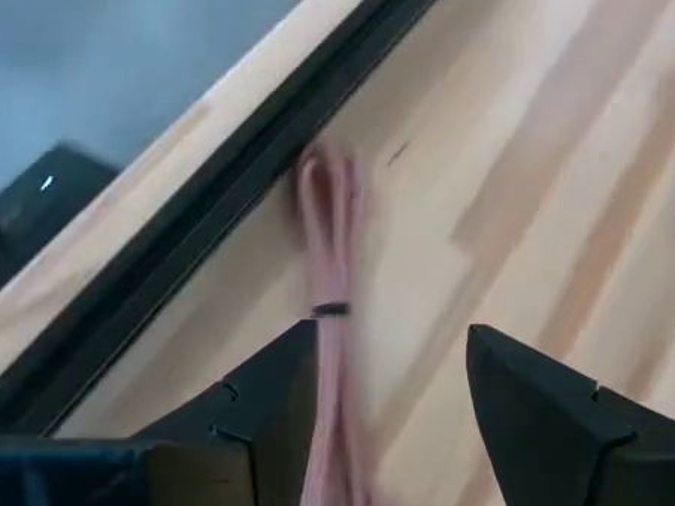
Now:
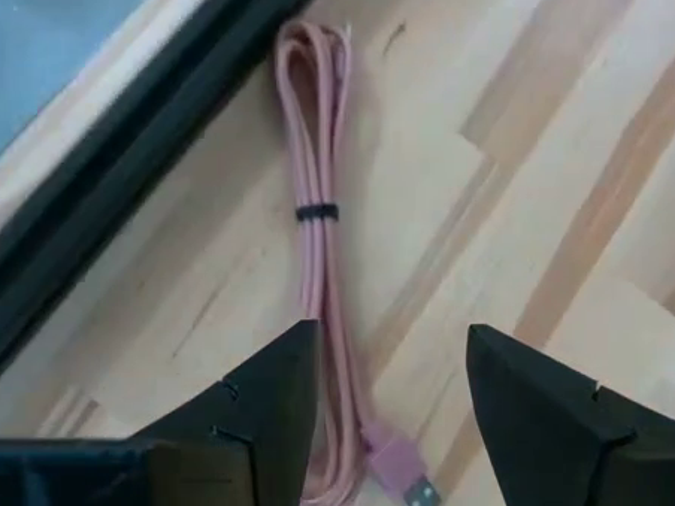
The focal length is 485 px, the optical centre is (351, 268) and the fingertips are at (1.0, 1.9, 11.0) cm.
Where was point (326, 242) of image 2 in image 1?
[338, 335]
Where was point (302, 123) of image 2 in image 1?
[321, 232]
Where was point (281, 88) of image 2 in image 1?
[303, 199]
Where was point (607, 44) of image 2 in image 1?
[569, 164]
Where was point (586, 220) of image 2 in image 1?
[557, 315]
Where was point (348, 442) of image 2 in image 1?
out of view
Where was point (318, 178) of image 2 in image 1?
[334, 280]
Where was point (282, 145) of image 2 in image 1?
[302, 249]
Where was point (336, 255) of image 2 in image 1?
[346, 347]
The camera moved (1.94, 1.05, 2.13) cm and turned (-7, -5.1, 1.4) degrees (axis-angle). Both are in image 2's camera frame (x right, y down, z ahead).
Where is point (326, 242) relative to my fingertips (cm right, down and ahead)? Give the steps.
In image 1: (338, 335)
Lens distortion: small
With the camera's turn undone = (338, 335) rotated by (7, 5.1, -1.4) degrees = (382, 275)
Shift in x = 382 - 326 = 56 px
Pixels from centre = 382 - 351 = 31 px
Depth = (focal length * move right - pixels from centre * move ahead) / shift = (485 * 1.94 - 31 * 2.13) / 56 = (940.9 - 66.03) / 56 = 874.87 / 56 = 15.6 cm
Right of the camera = (x - centre x) * depth / focal length = (326 - 351) * 15.6 / 485 = -0.8 cm
Down from the camera = (y - centre y) * depth / focal length = (242 - 268) * 15.6 / 485 = -0.8 cm
Offset = (right, down, depth) - fingertips = (-0.8, -0.8, 15.6) - (1.0, 1.9, 11.0) = (-1.8, -2.7, 4.6) cm
Between the fingers? no
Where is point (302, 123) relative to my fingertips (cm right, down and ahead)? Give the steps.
In image 1: (321, 232)
Lens distortion: small
With the camera's turn undone = (321, 232) rotated by (7, 5.1, -1.4) degrees = (363, 172)
Shift in x = 363 - 302 = 61 px
Pixels from centre = 363 - 351 = 12 px
Depth = (focal length * move right - pixels from centre * move ahead) / shift = (485 * 1.94 - 12 * 2.13) / 61 = (940.9 - 25.56) / 61 = 915.34 / 61 = 15.0 cm
Right of the camera = (x - centre x) * depth / focal length = (302 - 351) * 15.0 / 485 = -1.5 cm
Down from the camera = (y - centre y) * depth / focal length = (123 - 268) * 15.0 / 485 = -4.5 cm
Offset = (right, down, depth) - fingertips = (-1.5, -4.5, 15.0) - (1.0, 1.9, 11.0) = (-2.5, -6.4, 4.0) cm
Between the fingers? no
